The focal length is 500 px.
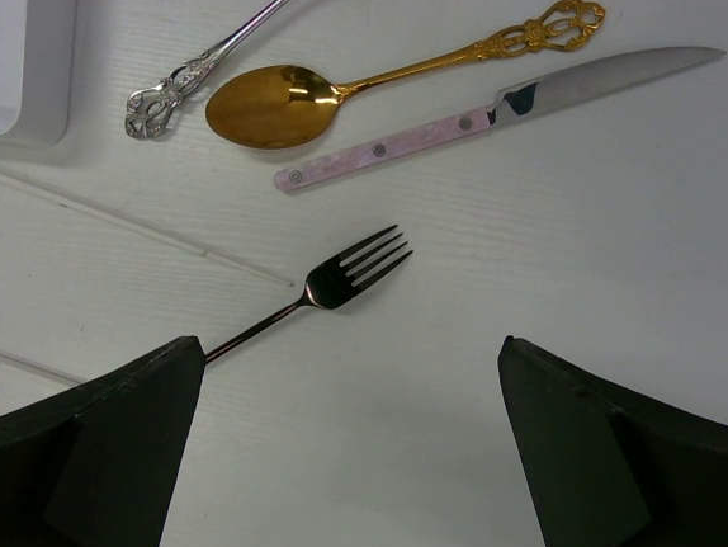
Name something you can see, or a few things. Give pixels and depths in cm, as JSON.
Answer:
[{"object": "gold spoon", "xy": [275, 103], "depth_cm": 24.3}, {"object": "black fork", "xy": [351, 278], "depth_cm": 25.7}, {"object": "ornate silver handle", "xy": [187, 78], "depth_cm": 26.7}, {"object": "pink-handled knife", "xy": [491, 116], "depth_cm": 26.2}]

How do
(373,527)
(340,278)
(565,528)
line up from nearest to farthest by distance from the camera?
(565,528) < (340,278) < (373,527)

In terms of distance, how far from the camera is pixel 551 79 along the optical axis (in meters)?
0.260

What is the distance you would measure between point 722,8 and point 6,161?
38.9 centimetres

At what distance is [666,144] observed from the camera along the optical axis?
0.855 ft

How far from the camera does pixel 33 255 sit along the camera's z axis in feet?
0.916

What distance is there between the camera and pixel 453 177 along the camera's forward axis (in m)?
0.266

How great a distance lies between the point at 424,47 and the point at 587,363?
0.619 ft

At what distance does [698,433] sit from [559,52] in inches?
9.24

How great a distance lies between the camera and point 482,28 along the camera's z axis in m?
0.260

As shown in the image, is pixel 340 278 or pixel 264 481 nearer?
pixel 340 278

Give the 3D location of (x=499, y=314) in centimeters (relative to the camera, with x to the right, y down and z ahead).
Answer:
(7.2, 2.2, 27.1)

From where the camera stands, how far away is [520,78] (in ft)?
0.857

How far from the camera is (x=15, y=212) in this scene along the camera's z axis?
0.911ft

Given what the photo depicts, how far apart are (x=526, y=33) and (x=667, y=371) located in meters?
0.192

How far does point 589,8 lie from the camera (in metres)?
0.257

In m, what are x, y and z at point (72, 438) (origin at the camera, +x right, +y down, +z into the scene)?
(-0.049, 0.028, 0.081)

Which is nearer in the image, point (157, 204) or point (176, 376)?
point (176, 376)
